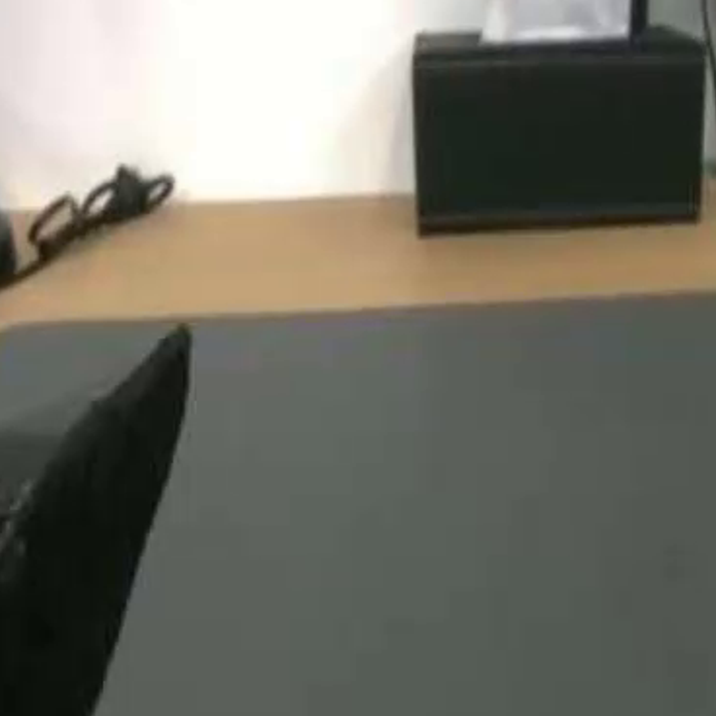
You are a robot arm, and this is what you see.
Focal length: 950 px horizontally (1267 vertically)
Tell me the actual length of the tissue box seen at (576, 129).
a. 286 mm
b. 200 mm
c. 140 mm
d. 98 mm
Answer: b. 200 mm
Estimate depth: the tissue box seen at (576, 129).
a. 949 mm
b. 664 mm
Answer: b. 664 mm
